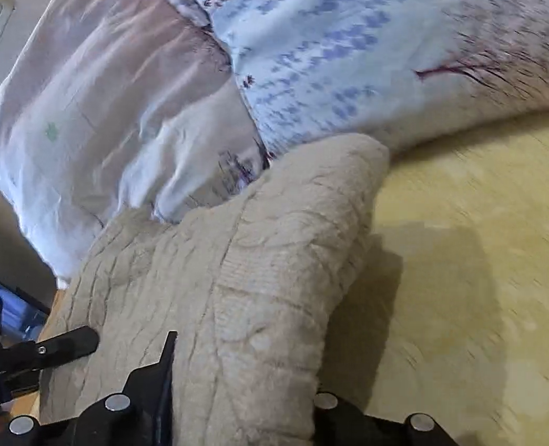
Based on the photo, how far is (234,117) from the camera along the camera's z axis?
293mm

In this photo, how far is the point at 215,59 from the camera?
277 millimetres

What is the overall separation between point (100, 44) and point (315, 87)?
218 millimetres

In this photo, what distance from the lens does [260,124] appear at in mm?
275

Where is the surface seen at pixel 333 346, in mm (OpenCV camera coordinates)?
(35, 68, 171)

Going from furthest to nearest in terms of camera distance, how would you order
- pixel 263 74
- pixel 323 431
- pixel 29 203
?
pixel 29 203 > pixel 263 74 > pixel 323 431

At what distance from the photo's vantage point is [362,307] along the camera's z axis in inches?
6.95

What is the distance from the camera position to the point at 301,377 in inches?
3.23

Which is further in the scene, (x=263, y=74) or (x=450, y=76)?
(x=263, y=74)

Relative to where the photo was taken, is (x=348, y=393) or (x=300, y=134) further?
(x=300, y=134)

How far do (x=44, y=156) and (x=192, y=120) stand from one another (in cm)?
19.9

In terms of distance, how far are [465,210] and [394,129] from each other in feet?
0.245

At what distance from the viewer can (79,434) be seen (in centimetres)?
5.5

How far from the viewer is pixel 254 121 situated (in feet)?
0.962

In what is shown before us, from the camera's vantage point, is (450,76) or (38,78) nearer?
(450,76)

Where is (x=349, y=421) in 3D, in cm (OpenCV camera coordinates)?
(2.2, 5.1, 7.2)

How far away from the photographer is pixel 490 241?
14.8 cm

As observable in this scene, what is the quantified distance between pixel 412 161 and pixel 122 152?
0.942 ft

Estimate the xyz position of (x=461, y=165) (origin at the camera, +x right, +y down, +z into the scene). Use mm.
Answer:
(128, -41, 192)

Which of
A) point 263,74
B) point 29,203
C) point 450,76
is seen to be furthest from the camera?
point 29,203

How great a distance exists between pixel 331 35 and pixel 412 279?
161 mm

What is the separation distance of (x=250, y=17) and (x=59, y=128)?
0.243 metres

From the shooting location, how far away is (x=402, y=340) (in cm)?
14.9
